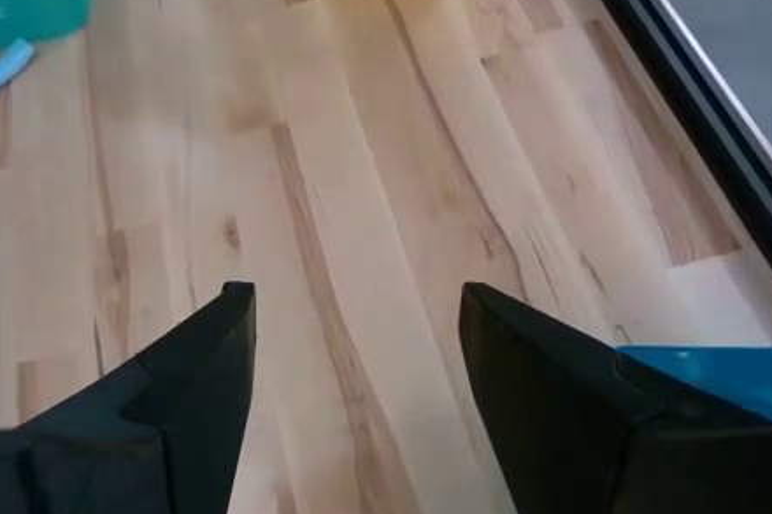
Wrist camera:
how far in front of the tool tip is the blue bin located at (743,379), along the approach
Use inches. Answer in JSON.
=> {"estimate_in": 4.5}
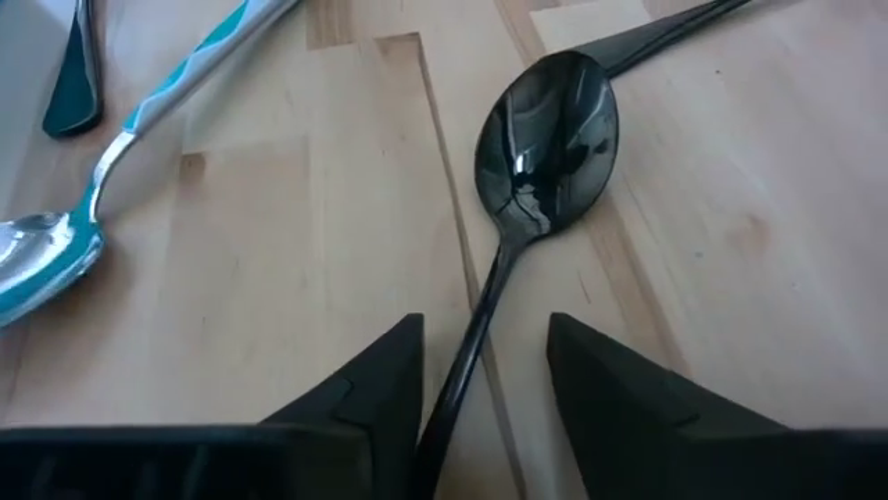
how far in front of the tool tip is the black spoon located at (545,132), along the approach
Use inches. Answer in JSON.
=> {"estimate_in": 1.2}
